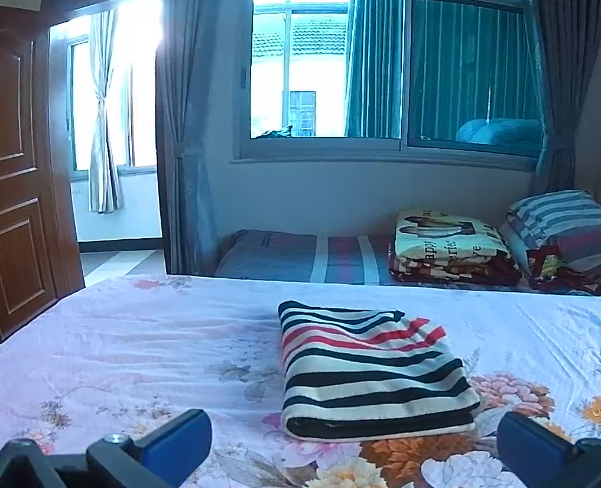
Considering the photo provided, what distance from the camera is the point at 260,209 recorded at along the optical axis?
89.66 inches

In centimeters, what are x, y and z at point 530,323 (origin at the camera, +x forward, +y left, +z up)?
(64.1, -37.5, -12.3)

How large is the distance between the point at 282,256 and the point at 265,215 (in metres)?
0.404

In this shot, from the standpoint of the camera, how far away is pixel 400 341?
1.733 ft

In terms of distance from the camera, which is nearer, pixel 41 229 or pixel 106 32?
pixel 41 229

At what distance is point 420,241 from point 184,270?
47.90 inches

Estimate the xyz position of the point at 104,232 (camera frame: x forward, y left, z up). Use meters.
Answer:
(3.655, 1.749, 0.149)

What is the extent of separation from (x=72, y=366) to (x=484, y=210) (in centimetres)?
211.1

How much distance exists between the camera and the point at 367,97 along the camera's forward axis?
2.273 meters

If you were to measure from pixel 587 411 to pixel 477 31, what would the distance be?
2.241m

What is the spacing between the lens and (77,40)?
3568mm

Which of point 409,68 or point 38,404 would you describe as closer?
point 38,404

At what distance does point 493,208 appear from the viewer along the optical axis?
2179mm

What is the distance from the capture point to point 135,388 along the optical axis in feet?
1.700

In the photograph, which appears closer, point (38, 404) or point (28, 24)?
point (38, 404)

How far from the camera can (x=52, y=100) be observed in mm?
2276

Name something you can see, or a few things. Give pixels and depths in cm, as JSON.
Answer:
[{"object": "striped garment", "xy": [368, 375], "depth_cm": 43.9}, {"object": "flowered bed sheet", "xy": [72, 357], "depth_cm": 57.7}]

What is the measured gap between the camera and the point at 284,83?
2.326 meters
